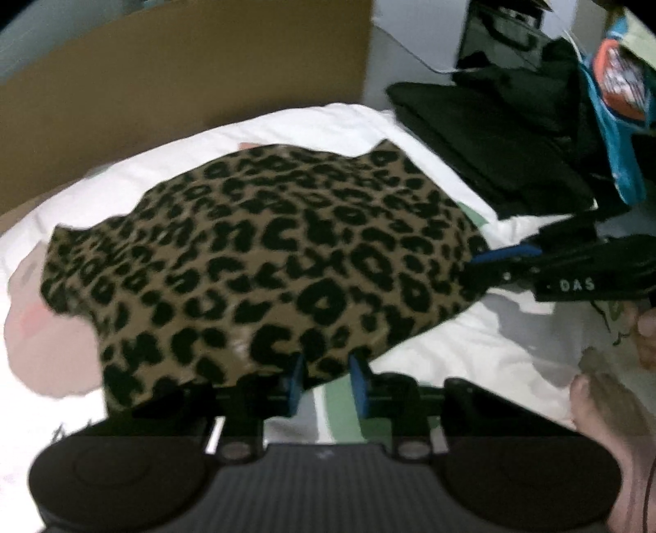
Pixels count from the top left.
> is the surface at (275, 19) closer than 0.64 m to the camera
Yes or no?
Yes.
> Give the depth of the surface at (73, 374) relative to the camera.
Around 0.160 m.
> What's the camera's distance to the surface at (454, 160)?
Around 0.330 m.
